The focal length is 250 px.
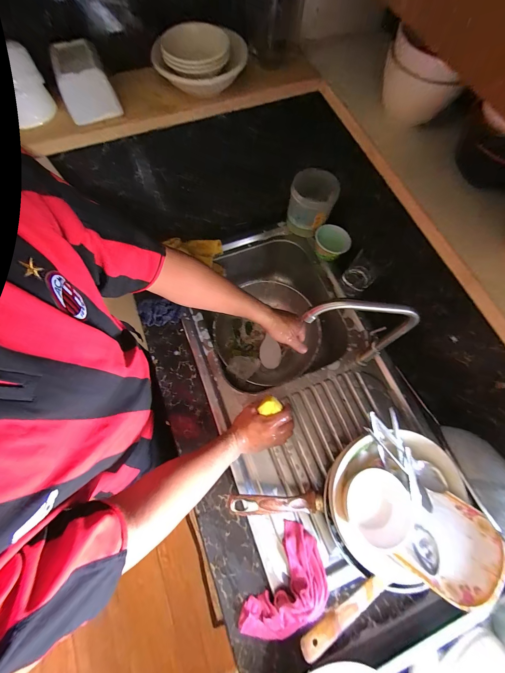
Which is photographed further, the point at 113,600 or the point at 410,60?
the point at 113,600

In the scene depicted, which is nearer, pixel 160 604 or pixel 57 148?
pixel 57 148

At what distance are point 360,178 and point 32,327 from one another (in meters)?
0.649

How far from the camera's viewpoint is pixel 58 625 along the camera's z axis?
0.217 m

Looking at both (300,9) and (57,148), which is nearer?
(57,148)

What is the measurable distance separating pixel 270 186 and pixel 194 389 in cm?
53.5

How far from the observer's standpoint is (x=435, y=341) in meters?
0.520

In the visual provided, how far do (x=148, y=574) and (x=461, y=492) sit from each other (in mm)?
1440

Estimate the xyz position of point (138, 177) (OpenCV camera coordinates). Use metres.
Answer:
(-0.229, -0.320, 0.510)

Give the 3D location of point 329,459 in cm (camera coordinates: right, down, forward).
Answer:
(16.2, 26.1, 53.6)

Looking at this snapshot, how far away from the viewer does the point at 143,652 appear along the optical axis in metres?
1.066

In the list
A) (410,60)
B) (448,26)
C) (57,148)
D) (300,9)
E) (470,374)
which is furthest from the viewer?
(470,374)

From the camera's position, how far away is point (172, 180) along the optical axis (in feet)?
1.788

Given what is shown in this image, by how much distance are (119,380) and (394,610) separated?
2.057 ft

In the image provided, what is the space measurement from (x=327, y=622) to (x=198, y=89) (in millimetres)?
791

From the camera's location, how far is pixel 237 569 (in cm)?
47.4

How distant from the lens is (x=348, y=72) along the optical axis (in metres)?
0.429

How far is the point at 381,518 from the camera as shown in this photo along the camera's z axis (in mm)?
429

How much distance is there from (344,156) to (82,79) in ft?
1.519

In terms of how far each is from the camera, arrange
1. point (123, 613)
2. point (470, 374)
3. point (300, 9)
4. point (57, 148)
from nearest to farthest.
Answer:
point (57, 148) → point (300, 9) → point (470, 374) → point (123, 613)

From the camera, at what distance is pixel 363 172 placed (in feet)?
1.781

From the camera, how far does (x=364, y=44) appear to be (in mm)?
380

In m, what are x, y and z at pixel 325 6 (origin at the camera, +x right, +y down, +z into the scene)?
(0.098, -0.448, 0.344)
